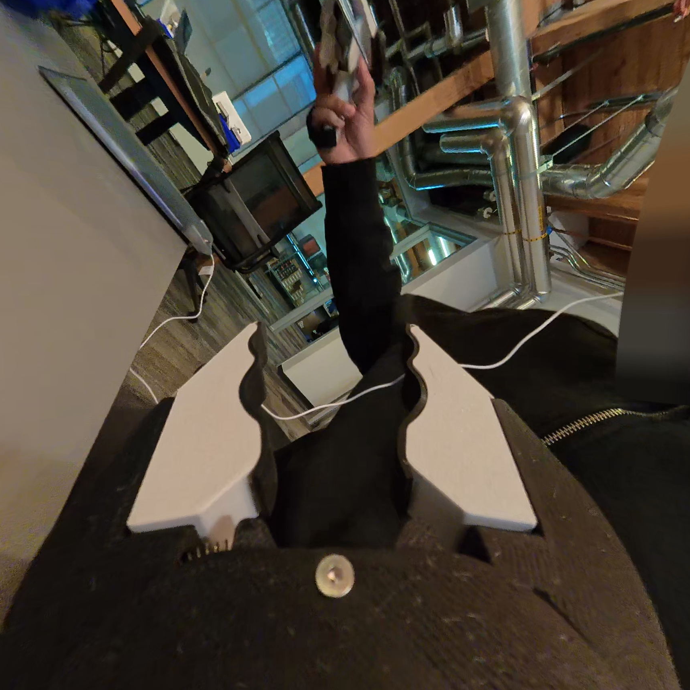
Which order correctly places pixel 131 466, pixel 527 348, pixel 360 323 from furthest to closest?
pixel 360 323 → pixel 527 348 → pixel 131 466

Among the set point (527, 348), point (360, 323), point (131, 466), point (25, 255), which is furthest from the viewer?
point (360, 323)

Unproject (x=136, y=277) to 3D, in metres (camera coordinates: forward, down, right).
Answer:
(0.235, -0.049, -0.151)

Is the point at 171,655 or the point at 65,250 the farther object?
the point at 65,250

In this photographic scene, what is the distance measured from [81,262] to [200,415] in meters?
0.165

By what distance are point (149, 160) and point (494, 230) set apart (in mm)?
3454

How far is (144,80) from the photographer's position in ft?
4.303

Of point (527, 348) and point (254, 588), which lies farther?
point (527, 348)

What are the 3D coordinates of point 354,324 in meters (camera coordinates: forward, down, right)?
(0.545, -0.033, 0.016)

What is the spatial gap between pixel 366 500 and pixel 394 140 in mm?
3049

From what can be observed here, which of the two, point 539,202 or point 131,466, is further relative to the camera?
point 539,202

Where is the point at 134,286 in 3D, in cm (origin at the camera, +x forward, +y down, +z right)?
(22.4, -4.0, -14.6)

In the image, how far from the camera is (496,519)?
6.1 cm

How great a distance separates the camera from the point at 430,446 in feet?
0.249

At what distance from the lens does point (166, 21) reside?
6.177 feet

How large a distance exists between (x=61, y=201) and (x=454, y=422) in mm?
262

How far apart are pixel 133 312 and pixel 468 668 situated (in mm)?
230

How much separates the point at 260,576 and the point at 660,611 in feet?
0.736

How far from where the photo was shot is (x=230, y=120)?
2207 millimetres

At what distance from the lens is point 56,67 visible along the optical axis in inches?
13.38

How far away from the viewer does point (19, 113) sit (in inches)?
8.62

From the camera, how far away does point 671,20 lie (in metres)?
2.027

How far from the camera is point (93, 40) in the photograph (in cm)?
333.2
